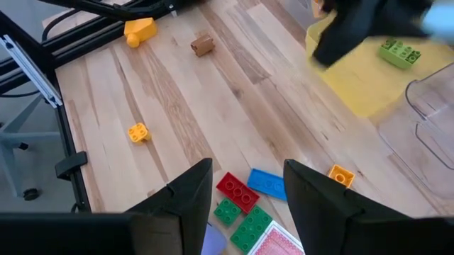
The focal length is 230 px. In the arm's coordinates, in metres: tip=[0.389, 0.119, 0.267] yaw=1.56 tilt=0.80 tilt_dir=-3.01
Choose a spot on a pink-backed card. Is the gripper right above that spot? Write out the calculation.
Pink-backed card: at (277, 244)
Where the gripper would land: (259, 212)
Error right in the picture ≈ 0.022 m
Error up in the picture ≈ -0.043 m
Picture right, in the arm's axes = (cos(yaw), sin(yaw)) = (cos(1.56), sin(1.56)) = (0.011, 1.000)
Picture up, in the arm's axes = (-sin(yaw), cos(yaw)) = (-1.000, 0.011)
Move = error right × picture right + error up × picture up = 0.022 × (0.011, 1.000) + (-0.043) × (-1.000, 0.011) = (0.043, 0.022) m
New position = tip + move = (0.389, 0.119) + (0.043, 0.022) = (0.432, 0.141) m
Length of the move = √(0.043² + 0.022²) = 0.048 m
Lined up (within 0.02 m)? 0.048 ≥ 0.02, so no
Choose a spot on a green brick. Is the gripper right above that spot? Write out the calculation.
Green brick: at (252, 227)
Where the gripper would land: (259, 212)
Error right in the picture ≈ -0.010 m
Error up in the picture ≈ -0.020 m
Picture right, in the arm's axes = (cos(yaw), sin(yaw)) = (cos(1.56), sin(1.56)) = (0.011, 1.000)
Picture up, in the arm's axes = (-sin(yaw), cos(yaw)) = (-1.000, 0.011)
Move = error right × picture right + error up × picture up = -0.010 × (0.011, 1.000) + (-0.020) × (-1.000, 0.011) = (0.020, -0.010) m
New position = tip + move = (0.389, 0.119) + (0.020, -0.010) = (0.409, 0.109) m
Length of the move = √(0.020² + (-0.010)²) = 0.022 m
Lined up (within 0.02 m)? 0.022 ≥ 0.02, so no
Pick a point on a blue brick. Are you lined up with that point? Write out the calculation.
Blue brick: at (265, 183)
Where the gripper would land: (259, 212)
Error right in the picture ≈ 0.013 m
Error up in the picture ≈ 0.044 m
Picture right, in the arm's axes = (cos(yaw), sin(yaw)) = (cos(1.56), sin(1.56)) = (0.011, 1.000)
Picture up, in the arm's axes = (-sin(yaw), cos(yaw)) = (-1.000, 0.011)
Move = error right × picture right + error up × picture up = 0.013 × (0.011, 1.000) + 0.044 × (-1.000, 0.011) = (-0.044, 0.013) m
New position = tip + move = (0.389, 0.119) + (-0.044, 0.013) = (0.345, 0.132) m
Length of the move = √((-0.044)² + 0.013²) = 0.046 m
Lined up (within 0.02 m)? 0.046 ≥ 0.02, so no
